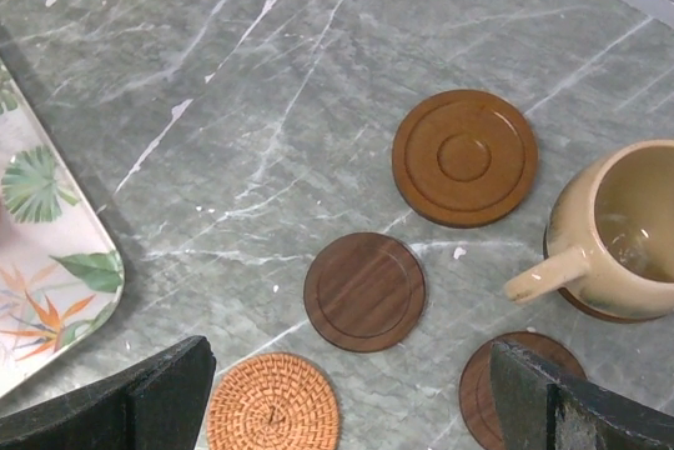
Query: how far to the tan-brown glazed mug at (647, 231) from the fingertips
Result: 0.270 m
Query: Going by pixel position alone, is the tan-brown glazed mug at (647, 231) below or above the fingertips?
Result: above
